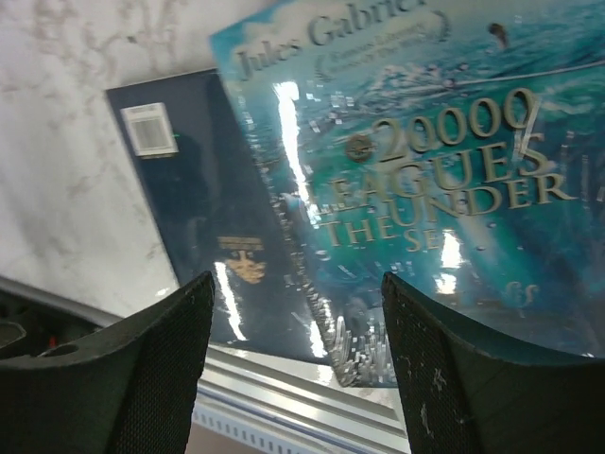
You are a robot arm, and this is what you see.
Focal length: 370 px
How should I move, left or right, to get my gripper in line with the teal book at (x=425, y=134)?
right

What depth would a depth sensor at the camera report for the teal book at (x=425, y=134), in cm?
15.5

